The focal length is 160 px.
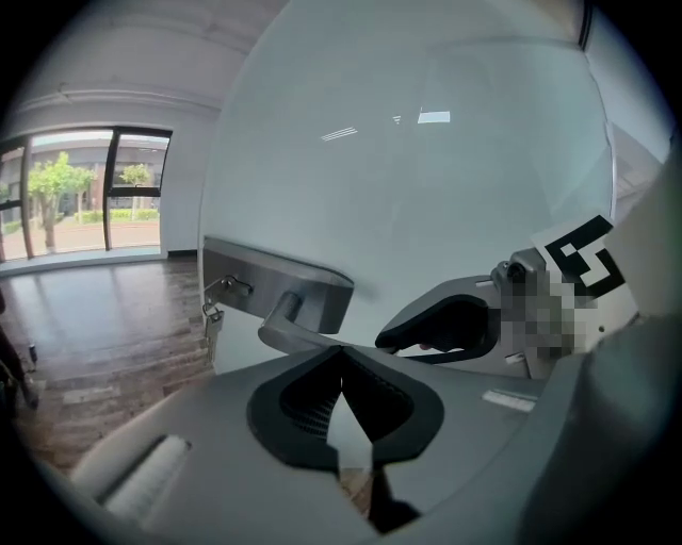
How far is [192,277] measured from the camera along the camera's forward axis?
1.487m

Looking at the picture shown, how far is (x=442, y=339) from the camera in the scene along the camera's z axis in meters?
0.111

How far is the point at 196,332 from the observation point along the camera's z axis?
966 millimetres

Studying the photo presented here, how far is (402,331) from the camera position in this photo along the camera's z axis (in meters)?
0.108

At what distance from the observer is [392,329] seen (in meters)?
0.111

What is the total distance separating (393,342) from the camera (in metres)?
0.115

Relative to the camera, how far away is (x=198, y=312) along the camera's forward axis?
1.144 m
